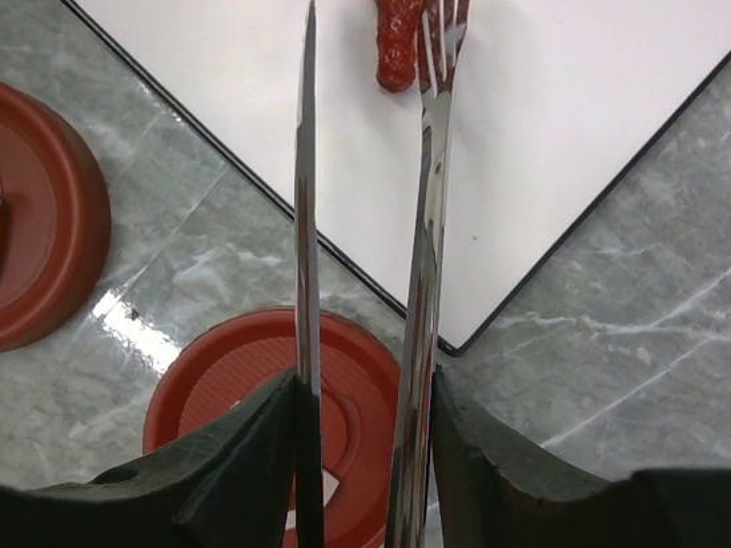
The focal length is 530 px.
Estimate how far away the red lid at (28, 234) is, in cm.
21.2
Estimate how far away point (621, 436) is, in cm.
24.0
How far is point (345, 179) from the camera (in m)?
0.21
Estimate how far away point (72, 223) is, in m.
0.21
